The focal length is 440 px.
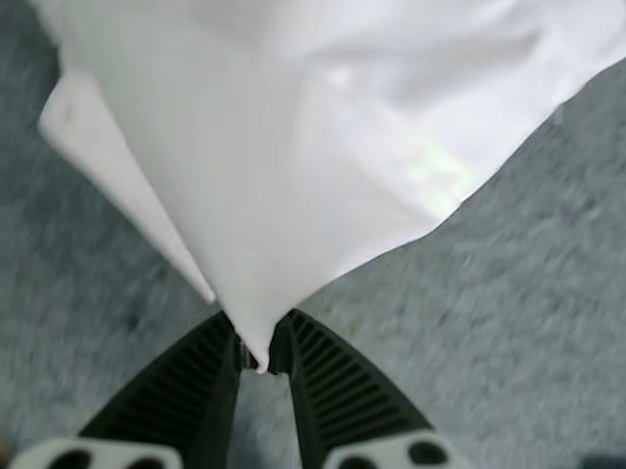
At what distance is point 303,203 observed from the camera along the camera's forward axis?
0.185 metres

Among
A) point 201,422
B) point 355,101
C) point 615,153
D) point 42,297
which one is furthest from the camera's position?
point 42,297

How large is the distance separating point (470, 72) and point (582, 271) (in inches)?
4.73

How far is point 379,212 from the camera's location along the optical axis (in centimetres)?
18.8

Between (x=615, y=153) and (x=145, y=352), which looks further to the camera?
(x=145, y=352)

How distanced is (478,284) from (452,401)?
7.2 cm

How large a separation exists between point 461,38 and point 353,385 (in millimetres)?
140

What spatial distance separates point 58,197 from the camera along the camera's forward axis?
0.694 feet

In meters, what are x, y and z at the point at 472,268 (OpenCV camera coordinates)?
(0.083, 0.020, 0.221)

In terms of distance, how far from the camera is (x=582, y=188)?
207 millimetres

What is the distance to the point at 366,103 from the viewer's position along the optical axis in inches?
6.88

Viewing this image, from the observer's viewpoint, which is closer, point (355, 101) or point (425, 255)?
point (355, 101)

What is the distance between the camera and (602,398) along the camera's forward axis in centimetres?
24.7

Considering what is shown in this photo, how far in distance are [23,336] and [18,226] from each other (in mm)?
63

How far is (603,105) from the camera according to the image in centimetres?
19.4

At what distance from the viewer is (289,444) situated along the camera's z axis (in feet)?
0.847

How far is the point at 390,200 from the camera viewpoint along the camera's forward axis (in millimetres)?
187

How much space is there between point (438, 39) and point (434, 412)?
0.195m

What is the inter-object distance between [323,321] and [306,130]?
10.4 centimetres

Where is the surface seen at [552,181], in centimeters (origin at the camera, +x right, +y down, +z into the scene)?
(11.4, -2.2, 20.6)

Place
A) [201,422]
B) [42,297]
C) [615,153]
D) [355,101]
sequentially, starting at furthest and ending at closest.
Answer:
1. [42,297]
2. [615,153]
3. [355,101]
4. [201,422]

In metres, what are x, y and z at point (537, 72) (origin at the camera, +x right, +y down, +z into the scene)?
(0.090, -0.061, 0.174)

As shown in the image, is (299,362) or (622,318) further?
(622,318)
